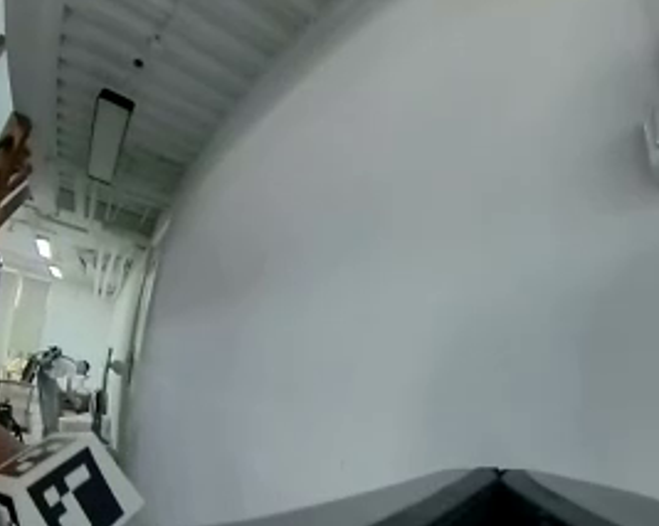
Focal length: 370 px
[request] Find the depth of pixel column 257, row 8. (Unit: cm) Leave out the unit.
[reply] 164.9
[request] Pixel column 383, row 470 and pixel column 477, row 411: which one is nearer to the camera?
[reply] pixel column 477, row 411
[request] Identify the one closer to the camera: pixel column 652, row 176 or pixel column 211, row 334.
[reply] pixel column 652, row 176
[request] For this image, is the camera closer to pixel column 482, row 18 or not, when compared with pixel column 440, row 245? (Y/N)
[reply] N
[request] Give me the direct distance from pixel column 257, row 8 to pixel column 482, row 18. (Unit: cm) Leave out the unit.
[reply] 143.3
